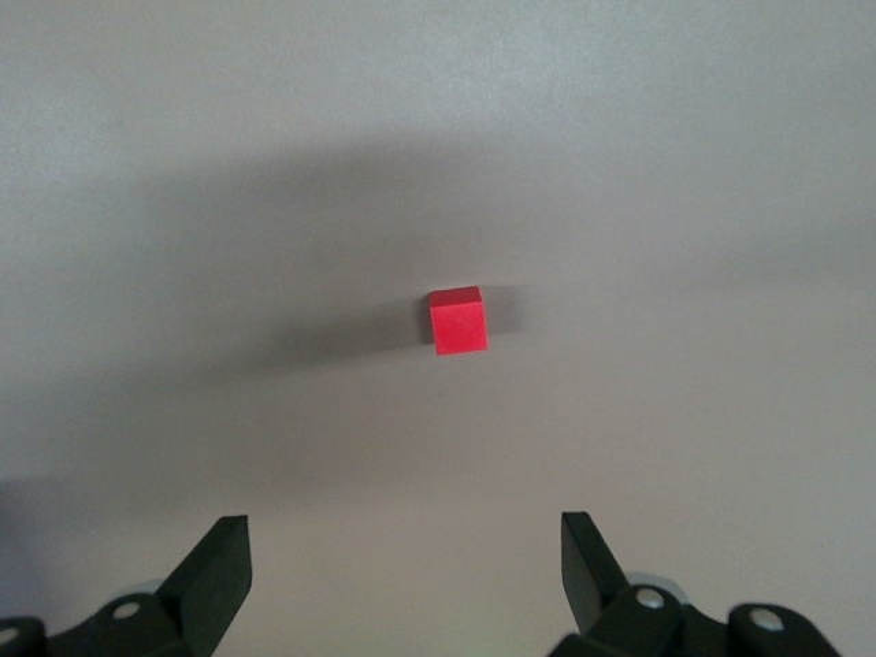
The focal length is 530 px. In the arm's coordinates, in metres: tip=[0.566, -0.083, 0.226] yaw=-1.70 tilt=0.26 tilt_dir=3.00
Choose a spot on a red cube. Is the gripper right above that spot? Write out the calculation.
Red cube: pixel (456, 318)
Where the gripper would land: (423, 296)
Error right in the picture ≈ 0.023 m
Error up in the picture ≈ -0.005 m
Picture right, in the arm's axes = (cos(yaw), sin(yaw)) = (cos(-1.70), sin(-1.70)) = (-0.129, -0.992)
Picture up, in the arm's axes = (-sin(yaw), cos(yaw)) = (0.992, -0.129)
Move = error right × picture right + error up × picture up = 0.023 × (-0.129, -0.992) + (-0.005) × (0.992, -0.129) = (-0.008, -0.022) m
Goal = tip + move = (0.566, -0.083) + (-0.008, -0.022) = (0.558, -0.105) m
Distance to move = √((-0.008)² + (-0.022)²) = 0.023 m
Lined up (within 0.02 m)? 0.023 ≥ 0.02, so no
